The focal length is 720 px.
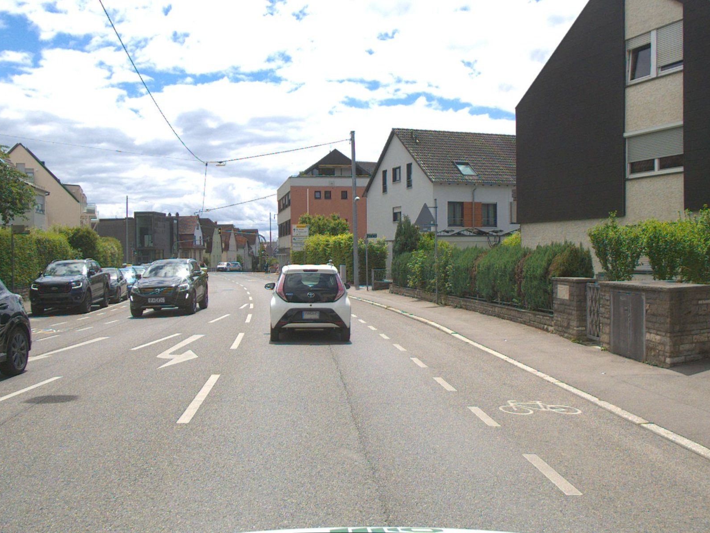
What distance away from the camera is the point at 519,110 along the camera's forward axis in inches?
1073

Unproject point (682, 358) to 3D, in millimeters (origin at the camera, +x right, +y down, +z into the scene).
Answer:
(4757, 1277, 10459)

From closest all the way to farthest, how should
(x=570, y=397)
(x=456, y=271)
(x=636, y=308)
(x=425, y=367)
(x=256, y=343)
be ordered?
(x=570, y=397) → (x=425, y=367) → (x=636, y=308) → (x=256, y=343) → (x=456, y=271)

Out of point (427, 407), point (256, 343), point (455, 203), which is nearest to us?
point (427, 407)

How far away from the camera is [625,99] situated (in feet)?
73.9

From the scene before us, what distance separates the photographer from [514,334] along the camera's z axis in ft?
49.6

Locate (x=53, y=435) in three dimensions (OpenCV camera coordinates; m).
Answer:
(-2.67, 1.43, 6.33)

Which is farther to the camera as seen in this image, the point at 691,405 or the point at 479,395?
the point at 479,395

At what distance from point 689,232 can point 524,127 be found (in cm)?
1224

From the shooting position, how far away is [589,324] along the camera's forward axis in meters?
13.8

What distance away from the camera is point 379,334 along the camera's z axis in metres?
15.5

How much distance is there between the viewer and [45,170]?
7266cm

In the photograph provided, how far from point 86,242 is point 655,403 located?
43.3m

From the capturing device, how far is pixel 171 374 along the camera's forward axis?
32.4 feet

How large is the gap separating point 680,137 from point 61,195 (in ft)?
214

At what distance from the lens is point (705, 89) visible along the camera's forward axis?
19.8 meters

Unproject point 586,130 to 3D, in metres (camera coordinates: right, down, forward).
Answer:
(7.78, -4.34, 24.09)

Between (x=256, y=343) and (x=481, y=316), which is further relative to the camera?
(x=481, y=316)

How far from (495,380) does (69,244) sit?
34425 millimetres

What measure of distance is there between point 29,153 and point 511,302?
221 ft

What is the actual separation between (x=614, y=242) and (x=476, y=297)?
273 inches

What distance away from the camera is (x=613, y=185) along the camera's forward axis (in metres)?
23.0

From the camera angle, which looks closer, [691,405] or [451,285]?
[691,405]
